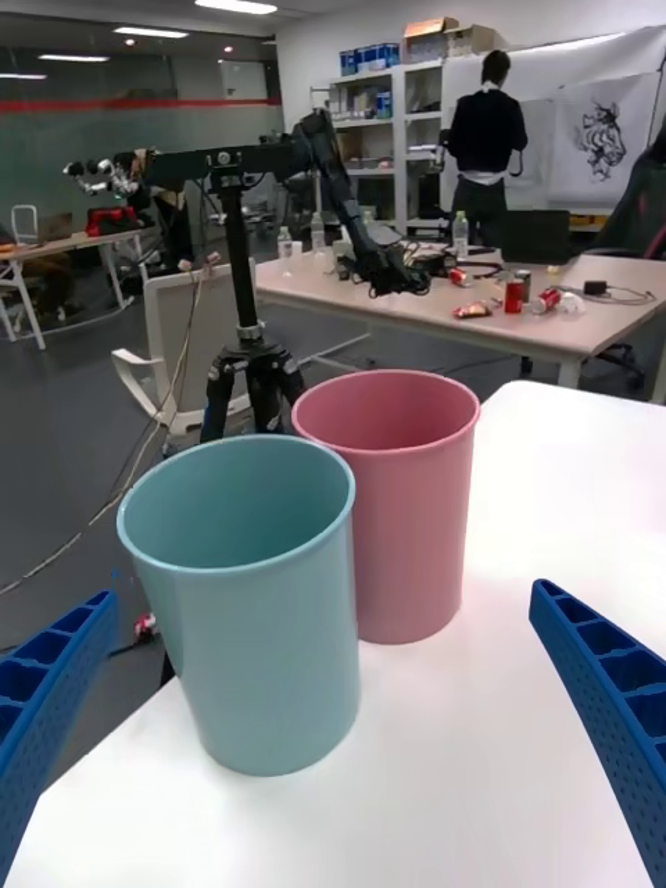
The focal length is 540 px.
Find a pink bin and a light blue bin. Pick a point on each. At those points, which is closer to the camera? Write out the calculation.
Pink bin: at (410, 454), depth ≈ 41.5 cm
Light blue bin: at (249, 575), depth ≈ 31.5 cm
Compare the depths: 31.5 < 41.5
Closer: light blue bin
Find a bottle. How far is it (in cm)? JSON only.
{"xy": [461, 229], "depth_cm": 241.5}
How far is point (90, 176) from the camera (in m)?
5.245
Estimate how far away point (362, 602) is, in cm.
50.7
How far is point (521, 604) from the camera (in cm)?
55.9
